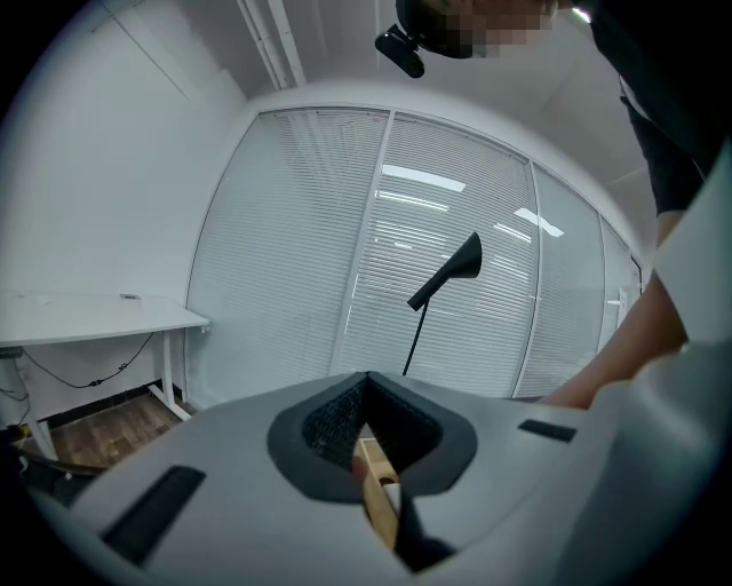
(1) what's the real distance the spot at pixel 320,299 to the spot at pixel 374,224
Use metres.
Solution: About 0.45 m
(2) What distance is there between the spot at pixel 293,307 and the spot at pixel 363,305 in metres?
Solution: About 0.35 m
(3) Not the pixel distance, the real one: how far is the spot at pixel 405,149 from the spot at pixel 214,193 in metres?
Solution: About 1.25 m
(4) What's the z-distance of the spot at pixel 293,307 from the camera in metres?
Solution: About 0.82 m
(5) Along the viewing direction, how far away is the spot at pixel 295,306 in metres?
Solution: About 0.82 m
(6) camera to the spot at pixel 363,305 distance pls
Use metres.
Solution: About 0.81 m
(7) Judge whether the spot at pixel 374,224 lies more than 0.3 m away from the camera.
Solution: Yes
(8) Check whether the distance from the camera to the spot at pixel 405,149 is below 2 m.
Solution: Yes
